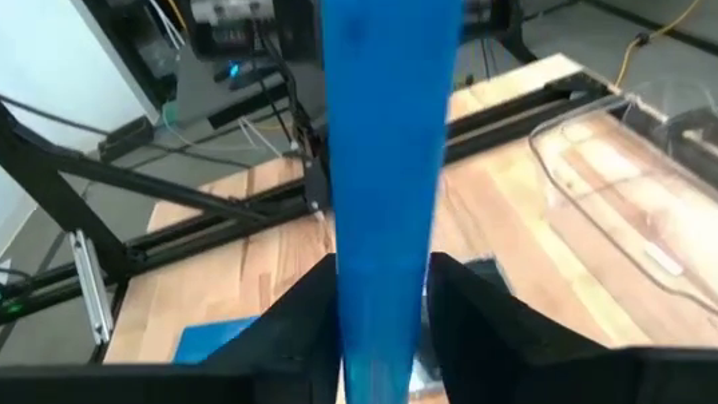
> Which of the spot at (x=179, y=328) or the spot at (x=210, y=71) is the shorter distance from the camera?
the spot at (x=179, y=328)
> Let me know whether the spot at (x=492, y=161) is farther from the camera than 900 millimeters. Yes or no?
no
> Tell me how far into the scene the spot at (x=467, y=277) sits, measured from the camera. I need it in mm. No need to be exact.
88 millimeters
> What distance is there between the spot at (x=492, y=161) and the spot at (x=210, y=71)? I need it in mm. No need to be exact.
765 millimeters
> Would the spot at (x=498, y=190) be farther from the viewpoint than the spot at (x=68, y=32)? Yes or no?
no
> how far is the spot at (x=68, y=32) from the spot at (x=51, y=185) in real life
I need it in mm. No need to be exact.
3274 millimeters
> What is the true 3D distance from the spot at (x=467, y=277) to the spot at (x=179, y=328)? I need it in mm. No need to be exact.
530 millimeters
